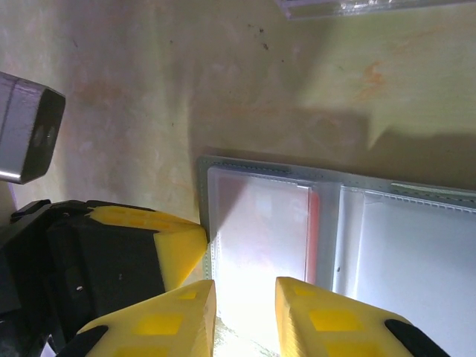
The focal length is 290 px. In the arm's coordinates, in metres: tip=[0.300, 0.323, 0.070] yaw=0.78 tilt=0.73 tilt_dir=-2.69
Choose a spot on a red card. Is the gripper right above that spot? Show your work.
Red card: at (314, 223)
Where the gripper would land: (309, 245)
Error right in the picture ~ 0.001 m
Error up in the picture ~ 0.010 m
Picture right, in the arm's axes = (cos(yaw), sin(yaw)) = (cos(0.78), sin(0.78)) = (0.711, 0.703)
Picture up, in the arm's axes = (-sin(yaw), cos(yaw)) = (-0.703, 0.711)
Move = error right * picture right + error up * picture up = 0.001 * (0.711, 0.703) + 0.010 * (-0.703, 0.711) = (-0.006, 0.008) m
Goal = tip + move = (0.300, 0.323) + (-0.006, 0.008) = (0.294, 0.331) m
Length of the move = sqrt((-0.006)**2 + 0.008**2) = 0.010 m
Lined up (within 0.02 m)? 0.010 < 0.02, so yes
